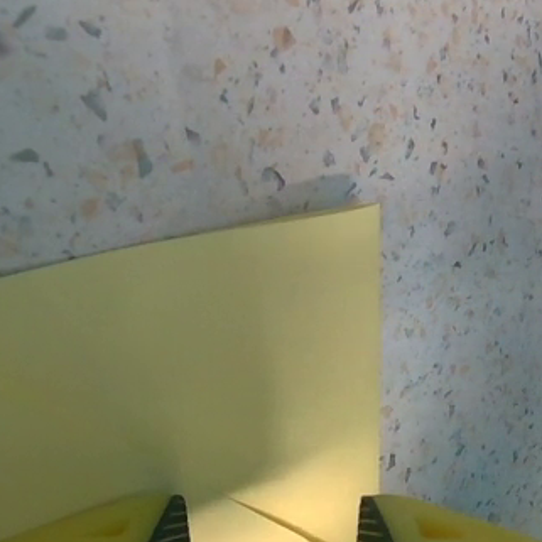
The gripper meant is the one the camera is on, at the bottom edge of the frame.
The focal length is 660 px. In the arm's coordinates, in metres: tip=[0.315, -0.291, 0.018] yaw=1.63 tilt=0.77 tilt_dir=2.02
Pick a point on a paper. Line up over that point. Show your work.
Paper: at (200, 367)
Going straight down, the gripper lands at: (228, 497)
Error right in the image ≈ -0.005 m
Error up in the image ≈ 0.022 m
Image right, in the arm's axes = (cos(yaw), sin(yaw)) = (cos(1.63), sin(1.63)) = (-0.059, 0.998)
Image up, in the arm's axes = (-sin(yaw), cos(yaw)) = (-0.998, -0.059)
Move = error right × image right + error up × image up = -0.005 × (-0.059, 0.998) + 0.022 × (-0.998, -0.059) = (-0.022, -0.006) m
New position = tip + move = (0.315, -0.291) + (-0.022, -0.006) = (0.293, -0.297) m
Length of the move = √((-0.022)² + (-0.006)²) = 0.023 m
Lined up to begin with (within 0.02 m)? 0.023 ≥ 0.02, so no
